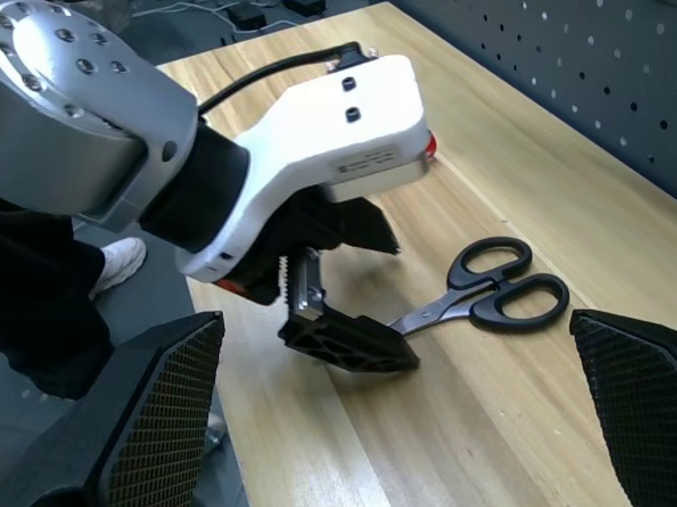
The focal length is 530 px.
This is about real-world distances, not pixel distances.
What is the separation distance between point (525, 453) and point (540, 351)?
0.05 metres

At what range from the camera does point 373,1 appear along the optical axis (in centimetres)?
62.3

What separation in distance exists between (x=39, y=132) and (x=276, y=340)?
152 millimetres

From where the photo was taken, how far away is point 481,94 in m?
0.42

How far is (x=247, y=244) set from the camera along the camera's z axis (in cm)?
20.3

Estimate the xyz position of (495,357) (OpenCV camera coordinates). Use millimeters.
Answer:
(76, 51, 250)

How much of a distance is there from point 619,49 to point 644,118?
0.05 metres

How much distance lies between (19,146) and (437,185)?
0.25 m

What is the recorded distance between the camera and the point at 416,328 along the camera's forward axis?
0.864ft

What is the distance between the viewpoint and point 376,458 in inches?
8.68

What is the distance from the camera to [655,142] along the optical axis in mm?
320

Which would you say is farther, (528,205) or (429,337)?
(528,205)

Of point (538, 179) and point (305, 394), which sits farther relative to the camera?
point (538, 179)

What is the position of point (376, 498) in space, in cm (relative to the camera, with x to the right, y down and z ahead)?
(1.6, 10.1, 20.9)

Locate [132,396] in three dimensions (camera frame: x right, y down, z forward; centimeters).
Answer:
(-2.7, 1.9, 6.8)

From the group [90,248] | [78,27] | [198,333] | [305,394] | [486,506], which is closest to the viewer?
[198,333]

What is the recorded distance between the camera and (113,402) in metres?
0.07

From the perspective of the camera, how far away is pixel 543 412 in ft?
0.74

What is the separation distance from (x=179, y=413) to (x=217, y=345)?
2.1 centimetres

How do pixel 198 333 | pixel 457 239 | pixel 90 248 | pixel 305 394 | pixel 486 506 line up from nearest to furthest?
1. pixel 198 333
2. pixel 486 506
3. pixel 305 394
4. pixel 457 239
5. pixel 90 248

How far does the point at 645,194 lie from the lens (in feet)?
1.05

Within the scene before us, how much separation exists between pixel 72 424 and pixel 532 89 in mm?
418
